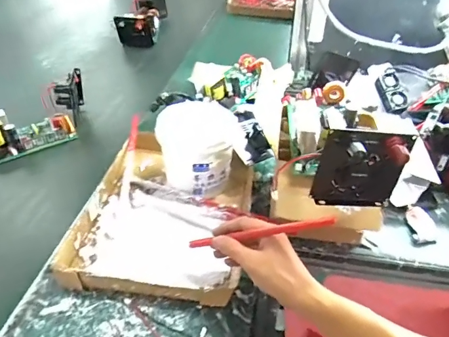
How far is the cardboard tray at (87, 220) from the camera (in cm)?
60.4
